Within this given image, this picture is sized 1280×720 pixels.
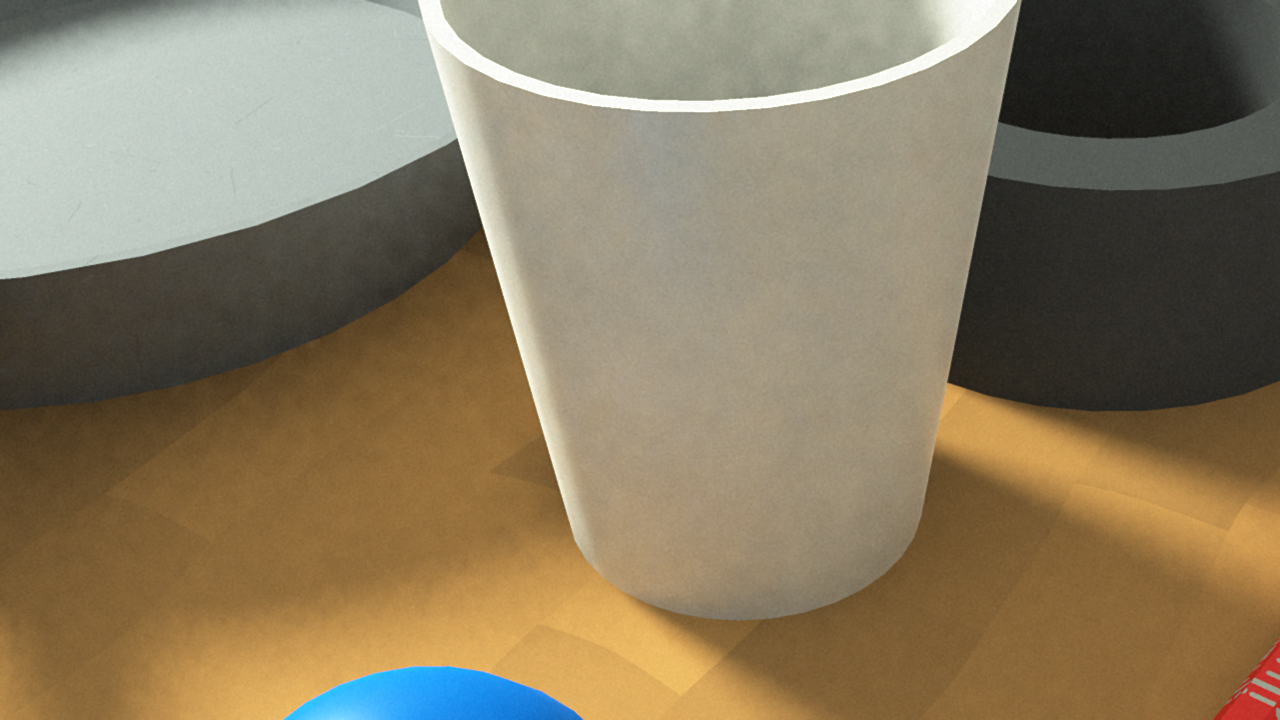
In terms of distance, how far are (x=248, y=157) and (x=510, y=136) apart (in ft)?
0.663

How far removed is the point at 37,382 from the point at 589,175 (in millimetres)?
160

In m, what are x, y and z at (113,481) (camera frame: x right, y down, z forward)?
(-0.099, 0.023, 0.374)

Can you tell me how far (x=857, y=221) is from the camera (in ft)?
0.911

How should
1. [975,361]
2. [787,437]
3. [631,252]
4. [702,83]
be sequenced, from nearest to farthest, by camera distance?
[631,252], [787,437], [702,83], [975,361]

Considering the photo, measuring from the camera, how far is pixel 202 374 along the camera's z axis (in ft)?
1.305

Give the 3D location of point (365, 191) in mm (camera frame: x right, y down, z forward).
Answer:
(-51, -32, 371)

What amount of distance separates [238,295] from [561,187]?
0.120m

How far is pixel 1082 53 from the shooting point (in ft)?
1.414

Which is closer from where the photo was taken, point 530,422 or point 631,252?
point 631,252

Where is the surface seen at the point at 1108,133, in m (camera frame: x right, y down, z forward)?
(0.104, -0.051, 0.441)

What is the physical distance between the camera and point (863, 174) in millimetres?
272

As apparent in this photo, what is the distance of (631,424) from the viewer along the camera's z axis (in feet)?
1.002

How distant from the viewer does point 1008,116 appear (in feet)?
1.437

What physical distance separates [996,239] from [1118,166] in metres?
0.025

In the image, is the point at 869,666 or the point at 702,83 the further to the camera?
the point at 702,83

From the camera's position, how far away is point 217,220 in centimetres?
44.2

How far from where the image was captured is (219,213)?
445 millimetres

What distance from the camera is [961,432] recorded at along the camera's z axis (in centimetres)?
36.8

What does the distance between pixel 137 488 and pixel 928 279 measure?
0.161 metres

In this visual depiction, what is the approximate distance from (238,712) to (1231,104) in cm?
24.1

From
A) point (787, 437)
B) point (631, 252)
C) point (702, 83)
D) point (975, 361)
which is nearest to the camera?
point (631, 252)
